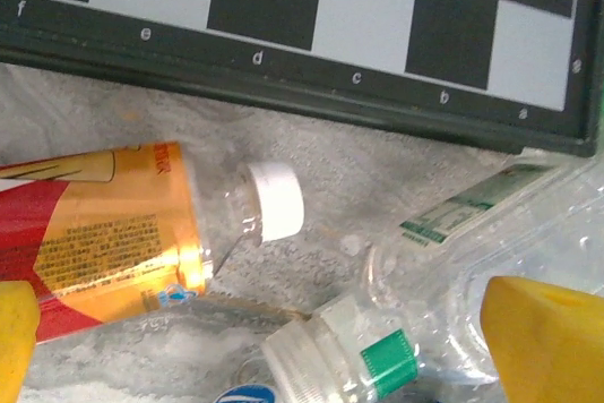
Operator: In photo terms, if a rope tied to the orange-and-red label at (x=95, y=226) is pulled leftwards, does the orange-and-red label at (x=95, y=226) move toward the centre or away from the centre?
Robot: away from the centre
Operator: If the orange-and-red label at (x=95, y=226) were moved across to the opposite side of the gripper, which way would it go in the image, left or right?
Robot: right
